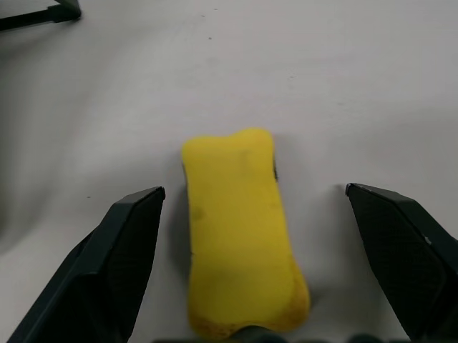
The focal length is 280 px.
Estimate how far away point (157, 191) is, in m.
0.088
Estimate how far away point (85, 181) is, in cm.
11.6
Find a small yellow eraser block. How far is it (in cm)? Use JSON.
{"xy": [247, 281], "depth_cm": 7.8}
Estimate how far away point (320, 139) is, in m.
0.118
